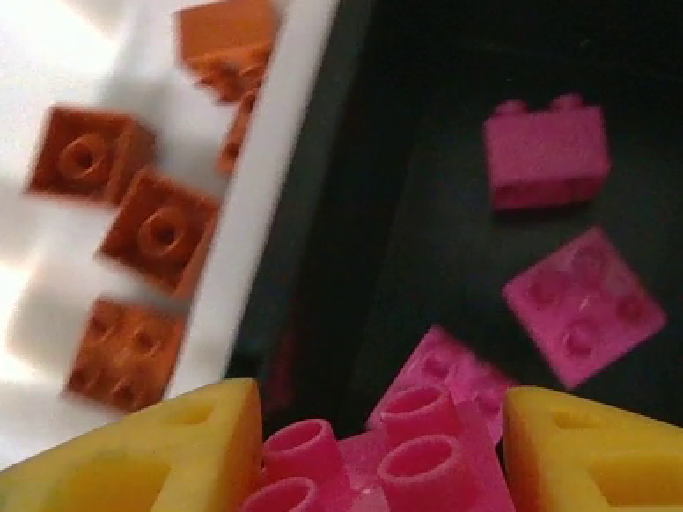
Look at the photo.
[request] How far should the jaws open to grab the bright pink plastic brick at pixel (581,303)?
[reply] 3.3 cm
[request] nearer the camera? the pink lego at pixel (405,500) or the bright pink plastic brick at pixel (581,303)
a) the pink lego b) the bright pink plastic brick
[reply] a)
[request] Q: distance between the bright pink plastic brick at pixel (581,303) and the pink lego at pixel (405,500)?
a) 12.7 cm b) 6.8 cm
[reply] a)
